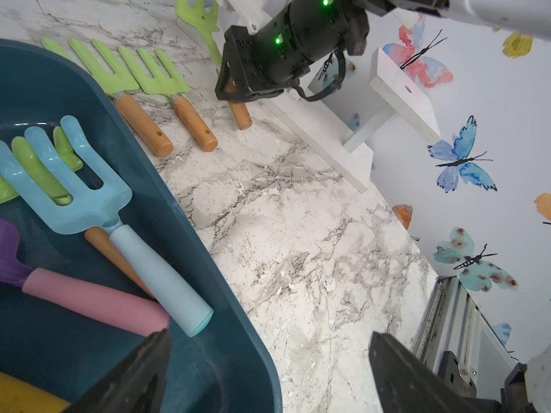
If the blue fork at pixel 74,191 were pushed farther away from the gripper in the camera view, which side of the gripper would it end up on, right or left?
left
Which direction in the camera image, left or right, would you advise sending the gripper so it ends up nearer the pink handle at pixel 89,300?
left
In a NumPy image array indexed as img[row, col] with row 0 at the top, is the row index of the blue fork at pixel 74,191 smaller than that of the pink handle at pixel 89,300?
yes
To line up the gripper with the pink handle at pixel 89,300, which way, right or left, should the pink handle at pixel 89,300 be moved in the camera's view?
right
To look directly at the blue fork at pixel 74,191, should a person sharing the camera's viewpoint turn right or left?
left
